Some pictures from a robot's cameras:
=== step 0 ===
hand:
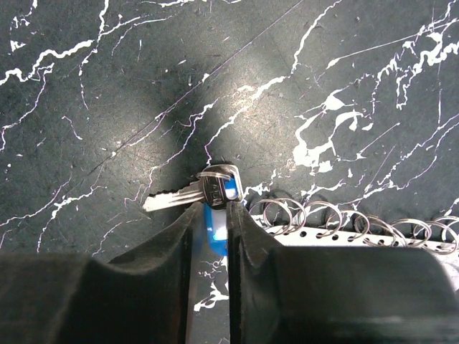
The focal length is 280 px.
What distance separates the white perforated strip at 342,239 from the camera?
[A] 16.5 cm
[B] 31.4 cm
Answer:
[A] 16.5 cm
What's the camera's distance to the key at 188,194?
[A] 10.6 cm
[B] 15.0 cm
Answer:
[B] 15.0 cm
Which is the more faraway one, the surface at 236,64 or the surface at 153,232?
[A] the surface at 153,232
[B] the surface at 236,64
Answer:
[A] the surface at 153,232
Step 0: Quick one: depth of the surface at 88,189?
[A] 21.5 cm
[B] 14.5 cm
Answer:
[B] 14.5 cm
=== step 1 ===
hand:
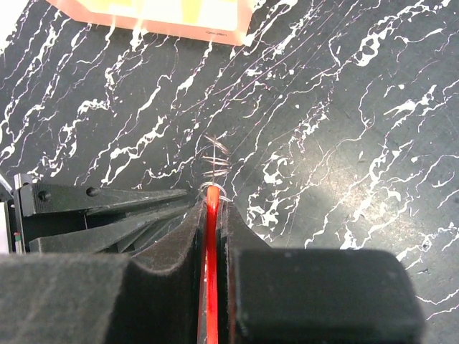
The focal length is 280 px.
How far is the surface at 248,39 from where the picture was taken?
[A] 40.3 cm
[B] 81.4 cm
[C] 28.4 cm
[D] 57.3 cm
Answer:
[A] 40.3 cm
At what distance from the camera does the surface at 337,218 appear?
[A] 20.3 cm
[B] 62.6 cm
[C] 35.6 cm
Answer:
[C] 35.6 cm
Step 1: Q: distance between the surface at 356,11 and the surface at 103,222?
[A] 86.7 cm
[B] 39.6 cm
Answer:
[B] 39.6 cm
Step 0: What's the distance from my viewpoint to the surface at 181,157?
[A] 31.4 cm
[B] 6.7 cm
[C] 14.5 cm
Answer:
[C] 14.5 cm
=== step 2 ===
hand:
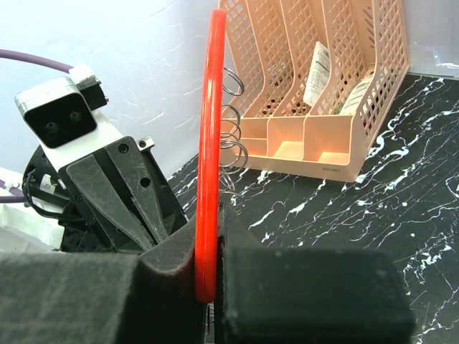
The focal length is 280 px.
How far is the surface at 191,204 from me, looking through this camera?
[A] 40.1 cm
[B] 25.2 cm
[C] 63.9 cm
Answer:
[C] 63.9 cm
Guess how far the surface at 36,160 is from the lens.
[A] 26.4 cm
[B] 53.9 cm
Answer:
[A] 26.4 cm
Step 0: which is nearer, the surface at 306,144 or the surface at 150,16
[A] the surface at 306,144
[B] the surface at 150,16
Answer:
[B] the surface at 150,16
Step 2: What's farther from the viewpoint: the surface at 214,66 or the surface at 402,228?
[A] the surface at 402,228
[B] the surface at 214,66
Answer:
[A] the surface at 402,228
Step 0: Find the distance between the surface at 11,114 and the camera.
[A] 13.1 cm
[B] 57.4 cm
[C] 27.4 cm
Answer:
[A] 13.1 cm
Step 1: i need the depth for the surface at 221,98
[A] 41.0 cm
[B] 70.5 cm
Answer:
[A] 41.0 cm
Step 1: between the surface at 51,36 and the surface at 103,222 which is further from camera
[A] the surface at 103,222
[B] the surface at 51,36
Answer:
[B] the surface at 51,36
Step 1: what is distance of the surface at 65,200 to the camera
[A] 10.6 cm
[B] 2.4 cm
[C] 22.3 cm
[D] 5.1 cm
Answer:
[C] 22.3 cm
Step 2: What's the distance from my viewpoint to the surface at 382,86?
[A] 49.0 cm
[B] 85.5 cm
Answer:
[A] 49.0 cm
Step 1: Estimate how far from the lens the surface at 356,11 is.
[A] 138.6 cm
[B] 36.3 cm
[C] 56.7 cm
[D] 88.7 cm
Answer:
[B] 36.3 cm
